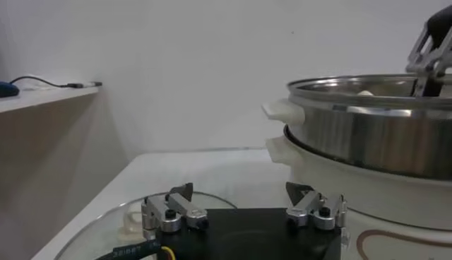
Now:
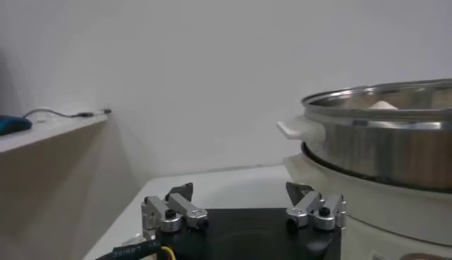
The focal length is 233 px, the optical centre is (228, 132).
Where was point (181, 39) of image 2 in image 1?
[177, 14]
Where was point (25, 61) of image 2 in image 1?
[12, 25]
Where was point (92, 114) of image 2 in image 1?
[83, 86]
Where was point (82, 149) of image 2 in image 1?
[72, 120]
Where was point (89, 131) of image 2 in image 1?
[79, 103]
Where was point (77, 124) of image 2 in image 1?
[66, 95]
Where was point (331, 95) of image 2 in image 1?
[317, 82]
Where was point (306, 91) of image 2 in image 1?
[299, 77]
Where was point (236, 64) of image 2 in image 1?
[231, 44]
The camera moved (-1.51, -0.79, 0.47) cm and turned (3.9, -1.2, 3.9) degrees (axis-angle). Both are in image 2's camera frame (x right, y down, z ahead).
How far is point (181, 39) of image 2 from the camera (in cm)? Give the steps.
Match in image 1: (177, 14)
Lens distortion: small
Corrected for the turn = (177, 14) rotated by (-3.9, 1.2, -3.9) degrees = (176, 37)
Shift in x = 176 − 181 = -5 px, too small to triangulate
Estimated depth ≈ 61.2 cm
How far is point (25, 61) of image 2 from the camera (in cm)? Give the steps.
Match in image 1: (12, 25)
Lens distortion: small
Corrected for the turn = (12, 25) rotated by (-3.9, 1.2, -3.9) degrees = (20, 59)
Shift in x = 20 − 25 = -5 px, too small to triangulate
Estimated depth ≈ 64.4 cm
